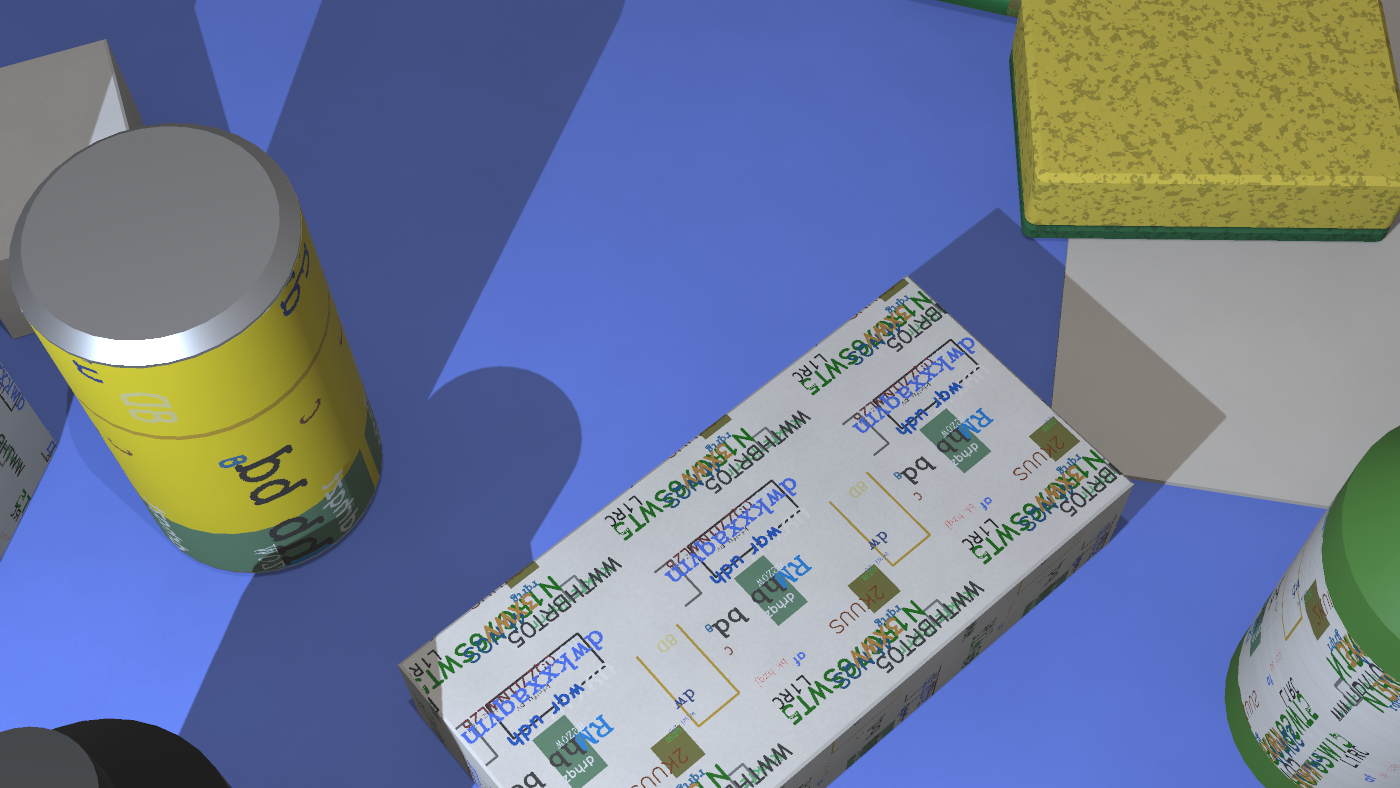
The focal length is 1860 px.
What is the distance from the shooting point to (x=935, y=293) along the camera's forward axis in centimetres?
55.1

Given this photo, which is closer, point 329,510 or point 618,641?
point 618,641

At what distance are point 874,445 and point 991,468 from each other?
3.1 cm

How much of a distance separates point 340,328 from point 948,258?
7.44 inches

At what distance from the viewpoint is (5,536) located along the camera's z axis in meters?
0.512

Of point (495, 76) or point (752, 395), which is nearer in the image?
point (752, 395)

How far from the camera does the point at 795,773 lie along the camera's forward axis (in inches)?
17.40

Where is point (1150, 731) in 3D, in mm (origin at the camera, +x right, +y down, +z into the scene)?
(118, 88, 485)

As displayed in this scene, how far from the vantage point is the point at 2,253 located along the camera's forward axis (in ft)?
1.689

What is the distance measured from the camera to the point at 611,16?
60.3 centimetres

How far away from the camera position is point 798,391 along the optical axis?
1.611 feet

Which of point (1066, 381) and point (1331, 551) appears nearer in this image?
point (1331, 551)

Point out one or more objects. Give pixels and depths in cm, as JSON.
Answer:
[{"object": "box", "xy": [780, 575], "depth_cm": 46.6}]

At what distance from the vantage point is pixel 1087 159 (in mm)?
533

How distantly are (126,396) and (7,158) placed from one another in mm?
147

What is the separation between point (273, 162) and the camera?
0.431m

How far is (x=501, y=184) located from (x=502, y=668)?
0.177 m

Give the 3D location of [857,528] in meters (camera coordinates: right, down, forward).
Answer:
(0.040, 0.034, 0.472)
